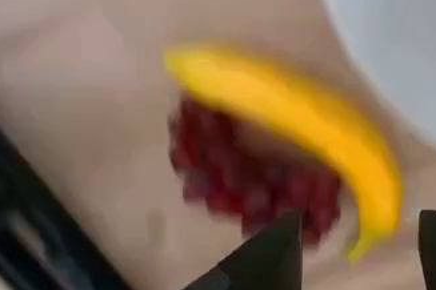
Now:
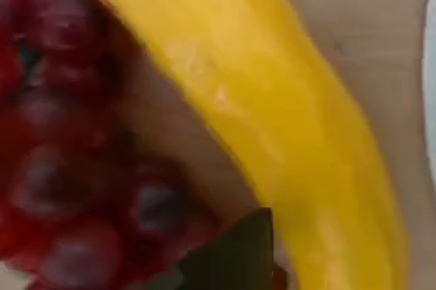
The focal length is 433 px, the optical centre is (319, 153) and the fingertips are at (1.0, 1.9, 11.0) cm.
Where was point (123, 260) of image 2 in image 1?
[270, 195]
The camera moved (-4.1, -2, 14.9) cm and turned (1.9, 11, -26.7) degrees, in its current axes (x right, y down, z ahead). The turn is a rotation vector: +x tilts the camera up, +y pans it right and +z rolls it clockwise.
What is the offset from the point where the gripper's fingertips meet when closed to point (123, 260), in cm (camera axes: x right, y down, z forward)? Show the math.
Same point in image 1: (270, 195)
Lens distortion: small
With the camera's turn undone = (270, 195) rotated by (-1.9, -11, 26.7) degrees = (168, 164)
Shift in y = 164 - 260 = -96 px
Pixels from centre = 164 - 153 = 11 px
Depth = (focal length · move down - pixels from centre · move ahead) / shift = (433 · (-2) - 11 · 14.9) / (-96) = (-866 - 163.9) / (-96) = -1029.9 / (-96) = 10.7 cm
Right of the camera = (x - centre x) · depth / focal length = (123 - 319) · 10.7 / 433 = -4.8 cm
Down from the camera = (y - centre y) · depth / focal length = (260 - 153) · 10.7 / 433 = 2.6 cm
From the fingertips = (right, down, depth) - fingertips = (-4.8, 2.6, 10.7) - (1.0, 1.9, 11.0) = (-5.8, 0.7, -0.3) cm
Between the fingers? no
